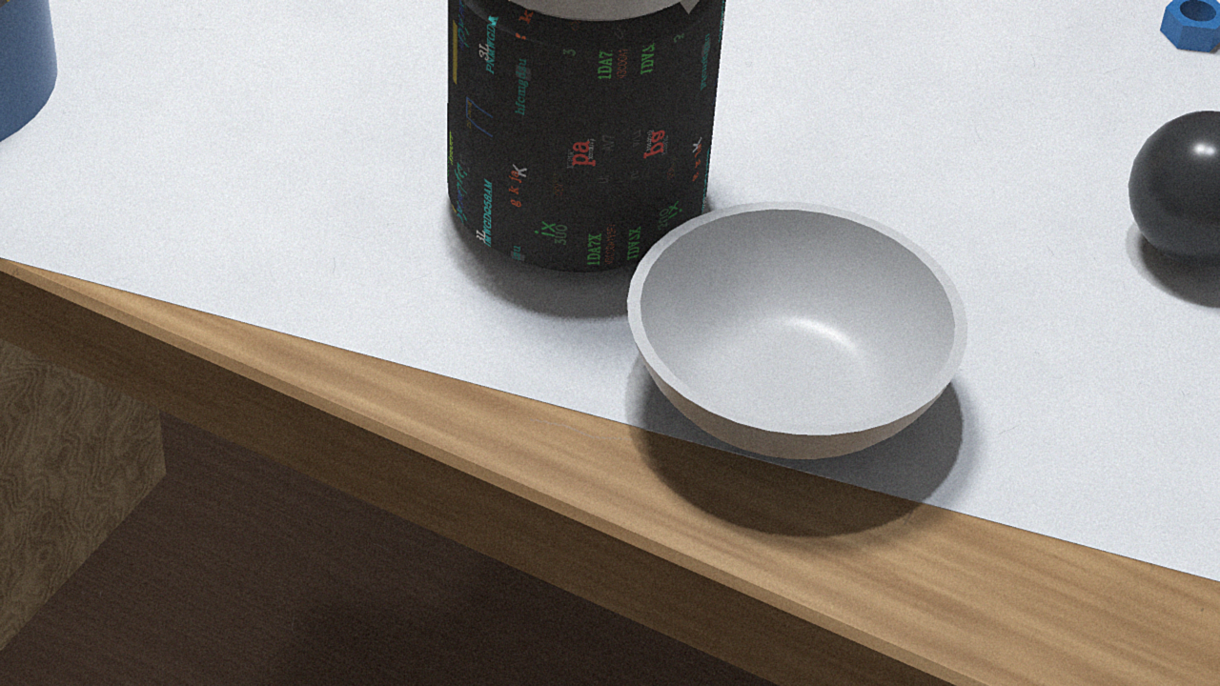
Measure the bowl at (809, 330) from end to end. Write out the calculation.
Real size ~ 7.8 cm
Opposite edges: (632, 330), (966, 330)
Size in the image = 966 - 632 = 334 px
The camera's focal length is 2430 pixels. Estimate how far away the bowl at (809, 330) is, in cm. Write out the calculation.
Depth = focal length * real size / size in the image = 2430 * 7.8 / 334 = 56.7 cm
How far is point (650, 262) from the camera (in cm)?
57.7
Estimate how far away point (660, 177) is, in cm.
59.3
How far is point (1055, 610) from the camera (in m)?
0.54
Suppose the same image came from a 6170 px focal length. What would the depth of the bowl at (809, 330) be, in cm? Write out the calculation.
Depth = focal length * real size / size in the image = 6170 * 7.8 / 334 = 144.1 cm
